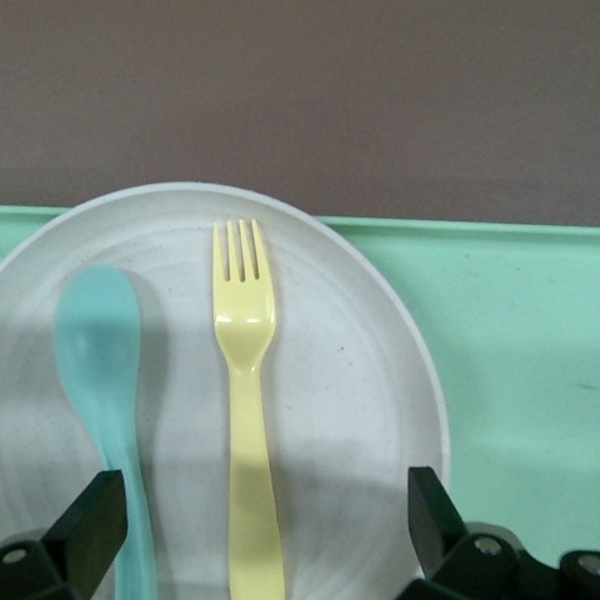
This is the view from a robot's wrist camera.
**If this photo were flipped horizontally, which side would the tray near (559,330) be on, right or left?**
left

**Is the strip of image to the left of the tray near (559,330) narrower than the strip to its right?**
no

